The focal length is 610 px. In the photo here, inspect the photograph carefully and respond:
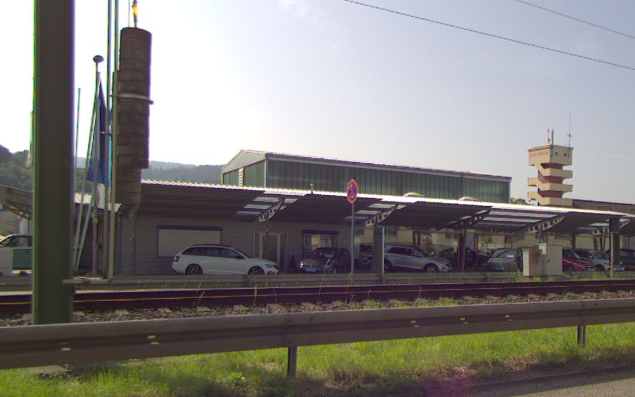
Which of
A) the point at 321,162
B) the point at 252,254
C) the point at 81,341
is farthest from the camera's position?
the point at 321,162

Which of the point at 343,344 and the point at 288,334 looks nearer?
the point at 288,334

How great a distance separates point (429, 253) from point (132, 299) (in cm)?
2343

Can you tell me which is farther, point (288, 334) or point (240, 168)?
point (240, 168)

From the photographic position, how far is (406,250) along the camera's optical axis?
3170 cm

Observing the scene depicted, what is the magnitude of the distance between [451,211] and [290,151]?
15993mm

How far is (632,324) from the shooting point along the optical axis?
877 centimetres

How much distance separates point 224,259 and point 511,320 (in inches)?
813

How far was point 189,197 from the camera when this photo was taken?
90.8ft

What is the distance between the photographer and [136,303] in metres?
9.73

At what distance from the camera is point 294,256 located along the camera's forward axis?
32.3m

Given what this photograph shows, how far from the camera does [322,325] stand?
5.80 metres

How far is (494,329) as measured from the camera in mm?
7978

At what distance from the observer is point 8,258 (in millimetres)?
26671

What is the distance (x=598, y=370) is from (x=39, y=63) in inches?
280

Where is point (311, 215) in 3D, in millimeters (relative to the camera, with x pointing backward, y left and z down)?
(-32243, 302, 890)

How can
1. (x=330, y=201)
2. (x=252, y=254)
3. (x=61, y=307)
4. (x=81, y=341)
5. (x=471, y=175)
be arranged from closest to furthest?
1. (x=81, y=341)
2. (x=61, y=307)
3. (x=252, y=254)
4. (x=330, y=201)
5. (x=471, y=175)

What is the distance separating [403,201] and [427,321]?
24916 millimetres

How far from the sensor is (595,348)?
23.1 feet

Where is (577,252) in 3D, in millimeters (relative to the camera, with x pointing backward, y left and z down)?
(-38281, -16900, 3338)

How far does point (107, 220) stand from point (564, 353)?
5453mm

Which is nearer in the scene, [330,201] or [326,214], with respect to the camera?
[330,201]

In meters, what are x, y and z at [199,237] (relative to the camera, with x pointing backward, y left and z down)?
(-30.06, 5.73, 1.82)
